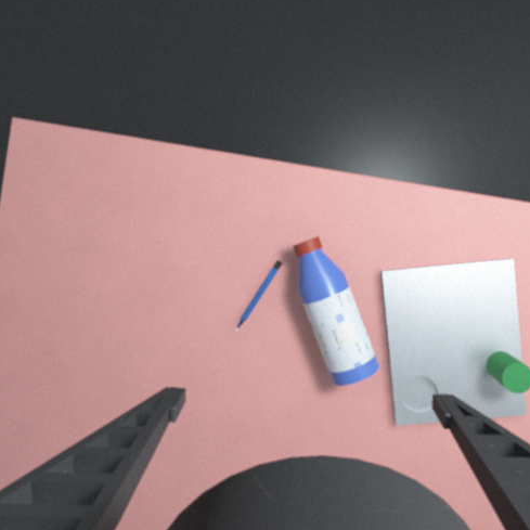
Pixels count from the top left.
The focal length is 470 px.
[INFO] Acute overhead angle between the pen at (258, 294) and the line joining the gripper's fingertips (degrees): 59
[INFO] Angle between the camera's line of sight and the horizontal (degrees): 82
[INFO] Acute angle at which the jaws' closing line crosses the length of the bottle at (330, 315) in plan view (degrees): 68
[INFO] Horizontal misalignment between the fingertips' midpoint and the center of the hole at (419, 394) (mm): 172
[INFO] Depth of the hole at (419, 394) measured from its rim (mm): 8
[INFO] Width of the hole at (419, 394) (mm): 41
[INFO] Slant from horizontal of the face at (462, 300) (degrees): 0
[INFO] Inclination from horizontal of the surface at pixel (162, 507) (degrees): 0
